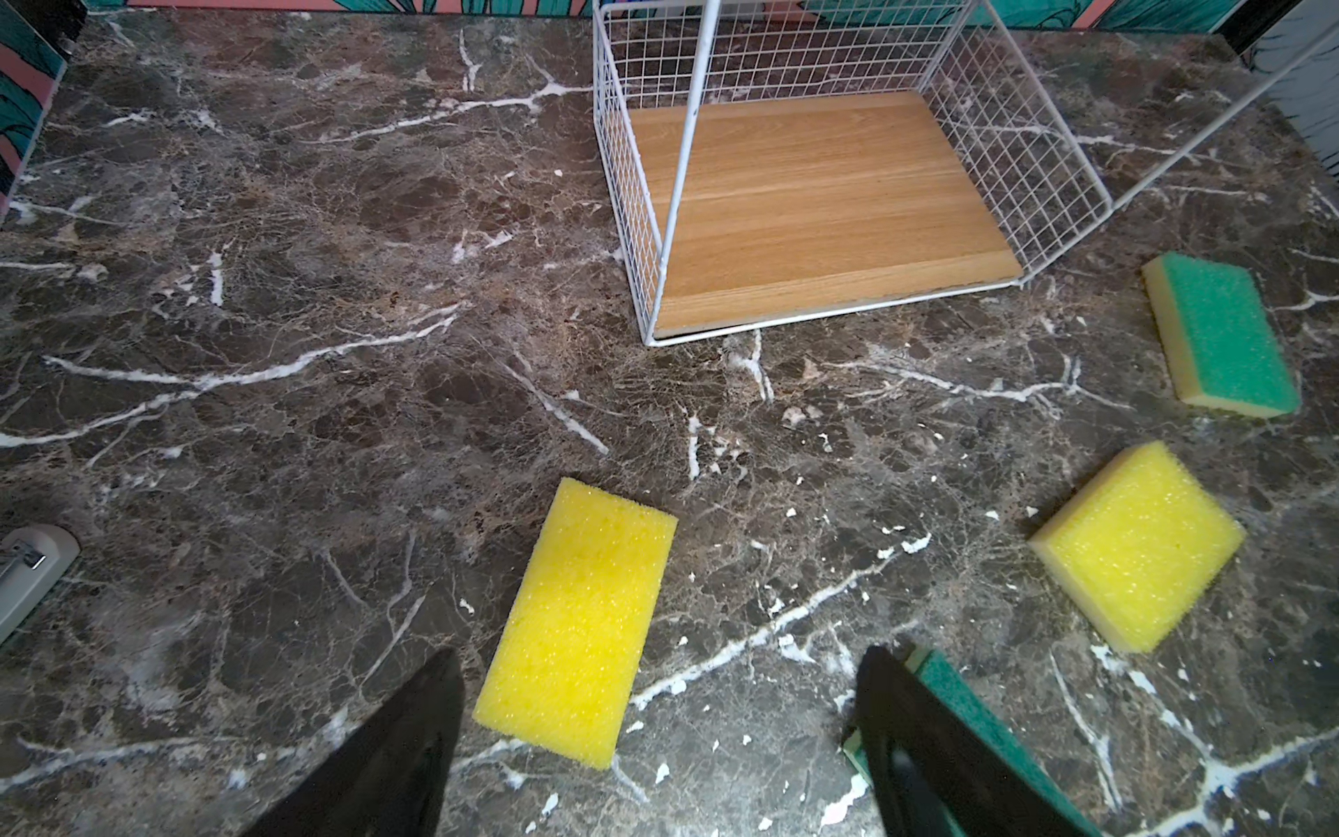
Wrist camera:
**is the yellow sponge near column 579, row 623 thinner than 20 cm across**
yes

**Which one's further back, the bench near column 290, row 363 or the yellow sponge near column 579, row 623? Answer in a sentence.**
Measured from the camera, the farther of the bench near column 290, row 363 and the yellow sponge near column 579, row 623 is the bench.

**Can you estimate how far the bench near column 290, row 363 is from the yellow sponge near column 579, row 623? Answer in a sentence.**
The bench near column 290, row 363 lies at a distance from the yellow sponge near column 579, row 623 of about 9.1 in.

